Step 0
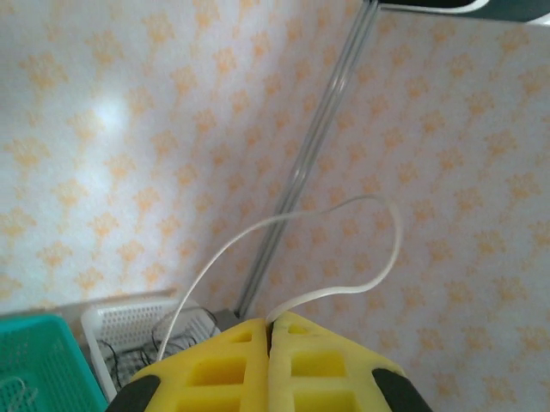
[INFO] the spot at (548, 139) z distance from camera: 61 centimeters
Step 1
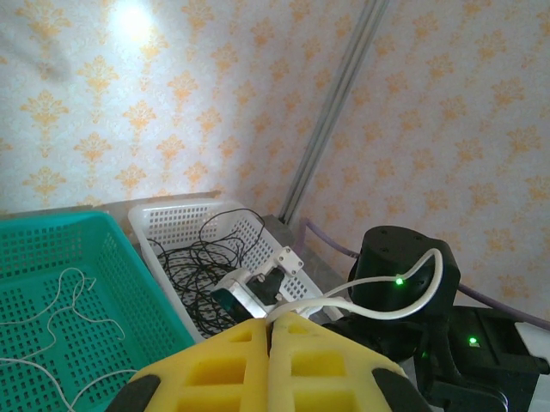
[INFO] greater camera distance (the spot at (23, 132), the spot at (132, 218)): the spot at (132, 218)
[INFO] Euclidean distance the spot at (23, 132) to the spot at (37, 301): 27 centimeters
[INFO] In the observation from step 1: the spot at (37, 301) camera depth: 54 centimeters
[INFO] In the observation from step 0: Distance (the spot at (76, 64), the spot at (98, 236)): 31 centimeters
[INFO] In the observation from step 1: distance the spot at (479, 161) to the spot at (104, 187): 73 centimeters
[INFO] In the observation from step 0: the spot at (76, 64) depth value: 50 centimeters
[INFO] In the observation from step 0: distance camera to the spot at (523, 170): 64 centimeters
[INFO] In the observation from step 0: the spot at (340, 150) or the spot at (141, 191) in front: the spot at (141, 191)
